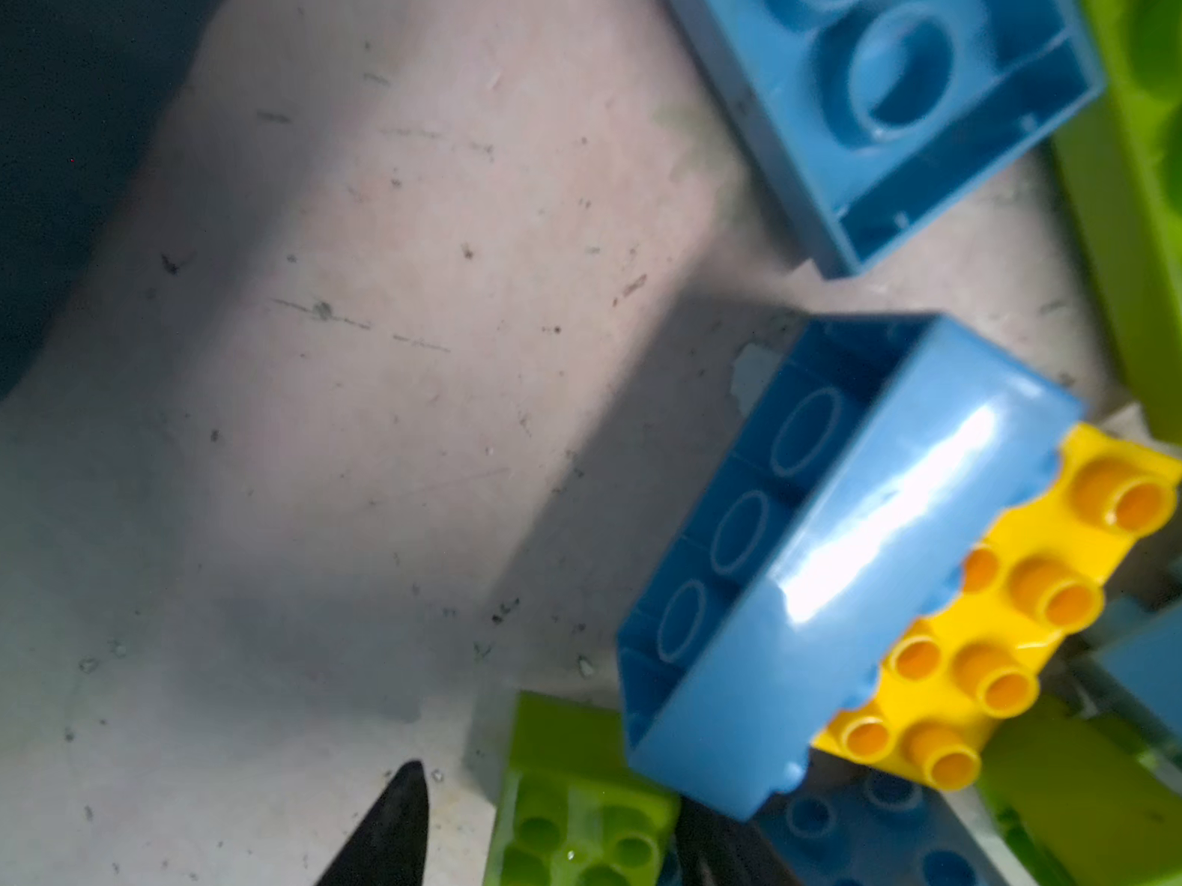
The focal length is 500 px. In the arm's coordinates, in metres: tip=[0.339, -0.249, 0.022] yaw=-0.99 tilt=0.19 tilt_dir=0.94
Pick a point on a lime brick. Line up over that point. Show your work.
Lime brick: at (573, 809)
Spot straight below the gripper: (546, 780)
Offset right in the image ~ 0.006 m
Offset up in the image ~ 0.001 m
Image right, in the arm's axes = (cos(yaw), sin(yaw)) = (cos(-0.99), sin(-0.99)) = (0.549, -0.836)
Image up, in the arm's axes = (-sin(yaw), cos(yaw)) = (0.836, 0.549)
Move = offset right * image right + offset up * image up = 0.006 * (0.549, -0.836) + 0.001 * (0.836, 0.549) = (0.004, -0.004) m
New position = tip + move = (0.339, -0.249) + (0.004, -0.004) = (0.343, -0.253) m
Distance to move = sqrt(0.004**2 + (-0.004)**2) = 0.006 m
Lined up before moving (within 0.02 m)? 0.006 < 0.02, so yes
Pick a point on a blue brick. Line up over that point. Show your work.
Blue brick: at (822, 560)
Spot straight below the gripper: (546, 780)
Offset right in the image ~ 0.035 m
Offset up in the image ~ 0.051 m
Image right, in the arm's axes = (cos(yaw), sin(yaw)) = (cos(-0.99), sin(-0.99)) = (0.549, -0.836)
Image up, in the arm's axes = (-sin(yaw), cos(yaw)) = (0.836, 0.549)
Move = offset right * image right + offset up * image up = 0.035 * (0.549, -0.836) + 0.051 * (0.836, 0.549) = (0.062, -0.001) m
New position = tip + move = (0.339, -0.249) + (0.062, -0.001) = (0.401, -0.250) m
Distance to move = sqrt(0.062**2 + (-0.001)**2) = 0.062 m
Lined up before moving (within 0.02 m)? 0.062 >= 0.02, so no
